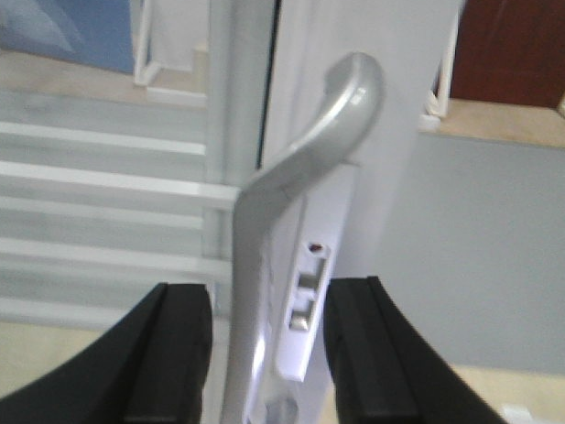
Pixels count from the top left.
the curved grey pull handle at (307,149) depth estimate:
20.7 cm
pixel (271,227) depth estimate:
24.2 cm
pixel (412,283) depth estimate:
160.6 cm
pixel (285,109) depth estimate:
26.4 cm
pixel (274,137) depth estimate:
27.8 cm
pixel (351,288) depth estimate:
10.8 cm
